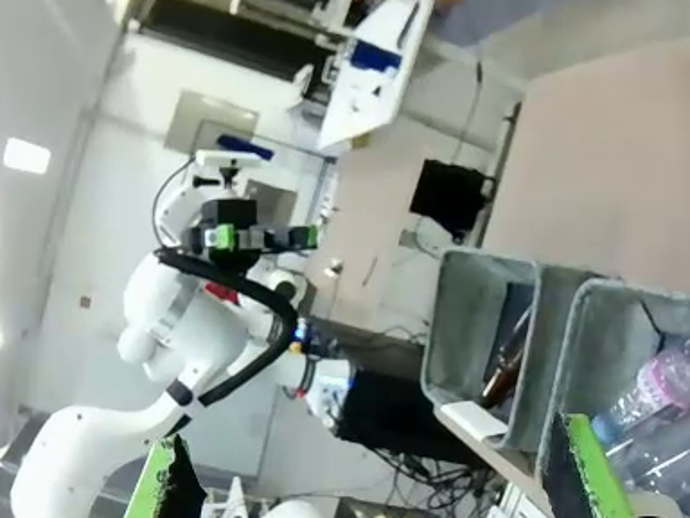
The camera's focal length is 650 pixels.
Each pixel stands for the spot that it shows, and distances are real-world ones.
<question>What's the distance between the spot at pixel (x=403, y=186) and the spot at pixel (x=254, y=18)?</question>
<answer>4098 mm</answer>
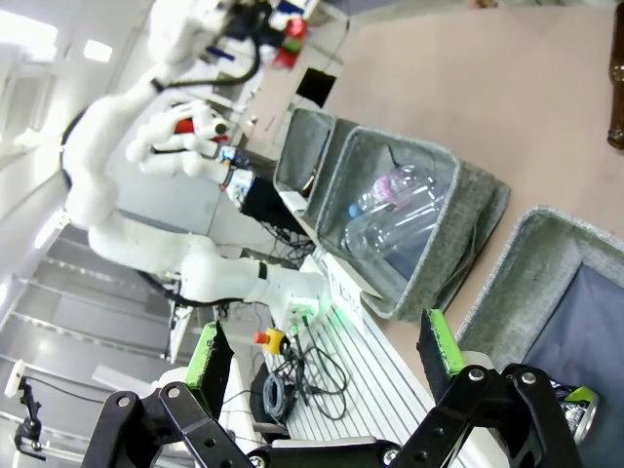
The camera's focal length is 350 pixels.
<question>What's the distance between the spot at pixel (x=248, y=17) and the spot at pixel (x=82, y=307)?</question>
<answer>3974 mm</answer>
